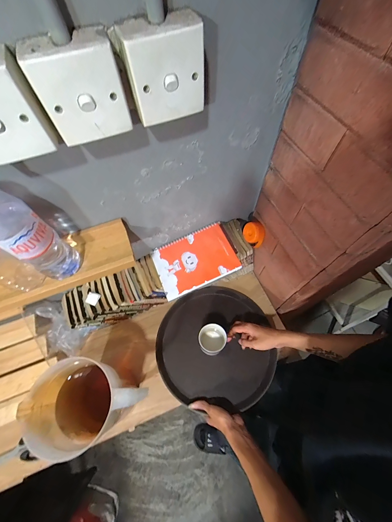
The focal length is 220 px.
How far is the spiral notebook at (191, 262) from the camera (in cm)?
60.0
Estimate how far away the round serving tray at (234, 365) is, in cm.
64.0
